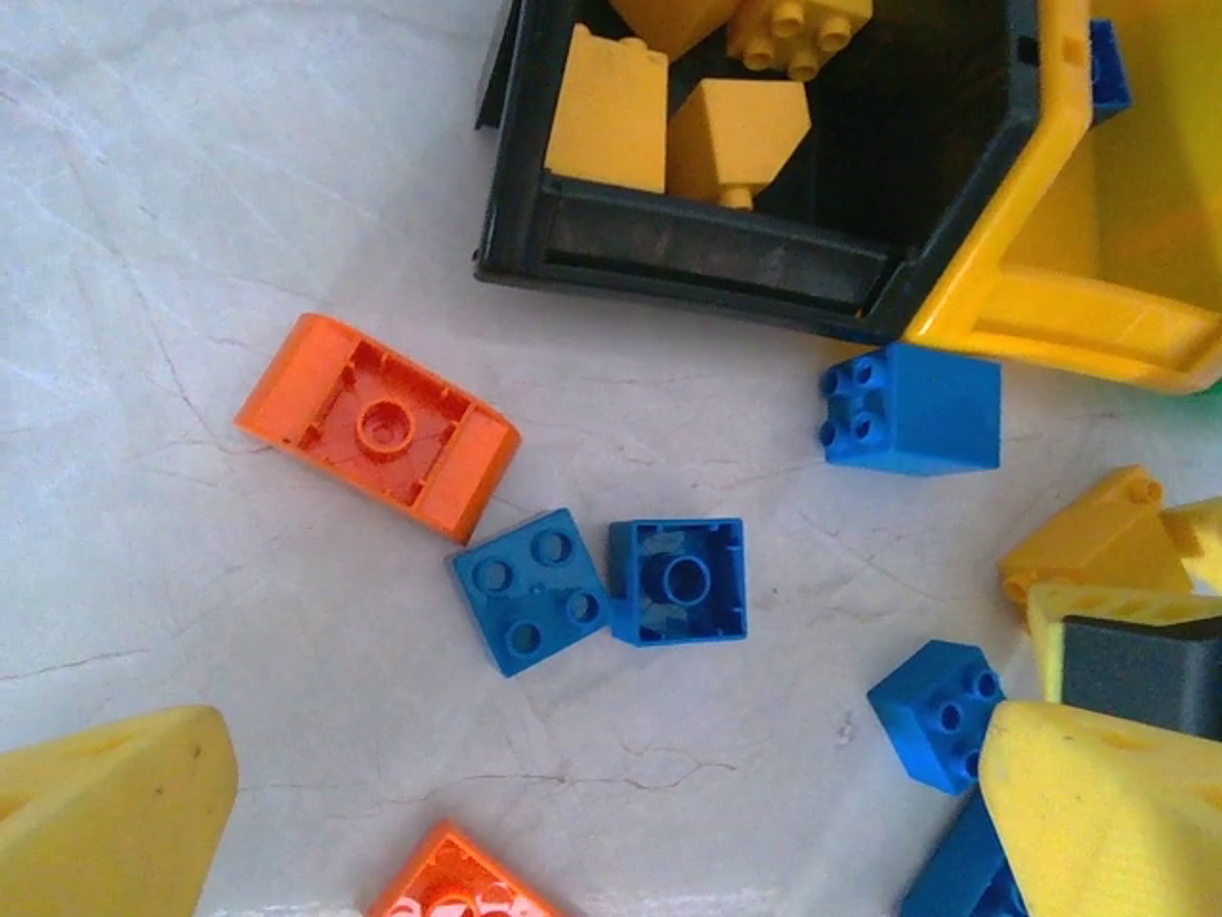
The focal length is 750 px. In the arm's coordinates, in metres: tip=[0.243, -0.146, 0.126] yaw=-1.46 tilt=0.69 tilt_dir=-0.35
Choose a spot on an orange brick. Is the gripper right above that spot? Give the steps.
Orange brick: at (379, 423)
Where the gripper would land: (458, 657)
Error right in the image ≈ -0.023 m
Error up in the image ≈ 0.057 m
Image right, in the arm's axes = (cos(yaw), sin(yaw)) = (cos(-1.46), sin(-1.46)) = (0.111, -0.994)
Image up, in the arm's axes = (-sin(yaw), cos(yaw)) = (0.994, 0.111)
Move = error right · image right + error up · image up = -0.023 · (0.111, -0.994) + 0.057 · (0.994, 0.111) = (0.054, 0.029) m
Target = tip + move = (0.243, -0.146) + (0.054, 0.029) = (0.297, -0.117) m
Distance to move = √(0.054² + 0.029²) = 0.061 m
Lined up (within 0.02 m)? 0.061 ≥ 0.02, so no
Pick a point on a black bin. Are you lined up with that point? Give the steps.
Black bin: at (764, 268)
Where the gripper would land: (458, 657)
Error right in the image ≈ 0.069 m
Error up in the image ≈ 0.098 m
Image right, in the arm's axes = (cos(yaw), sin(yaw)) = (cos(-1.46), sin(-1.46)) = (0.111, -0.994)
Image up, in the arm's axes = (-sin(yaw), cos(yaw)) = (0.994, 0.111)
Move = error right · image right + error up · image up = 0.069 · (0.111, -0.994) + 0.098 · (0.994, 0.111) = (0.105, -0.058) m
Target = tip + move = (0.243, -0.146) + (0.105, -0.058) = (0.348, -0.204) m
Distance to move = √(0.105² + (-0.058)²) = 0.120 m
Lined up (within 0.02 m)? 0.120 ≥ 0.02, so no
